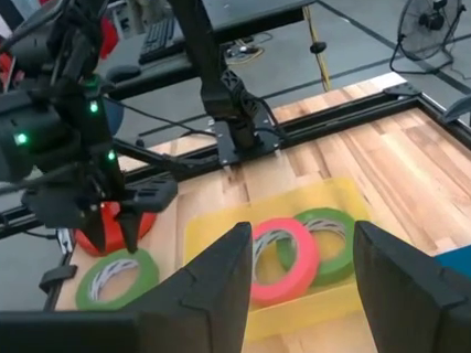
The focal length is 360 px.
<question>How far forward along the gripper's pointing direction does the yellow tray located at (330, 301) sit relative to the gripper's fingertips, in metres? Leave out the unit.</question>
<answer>0.236</answer>
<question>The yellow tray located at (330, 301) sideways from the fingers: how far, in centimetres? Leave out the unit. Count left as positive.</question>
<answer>-5.6</answer>
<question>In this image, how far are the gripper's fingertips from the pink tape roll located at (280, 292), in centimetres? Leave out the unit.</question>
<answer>34.9</answer>
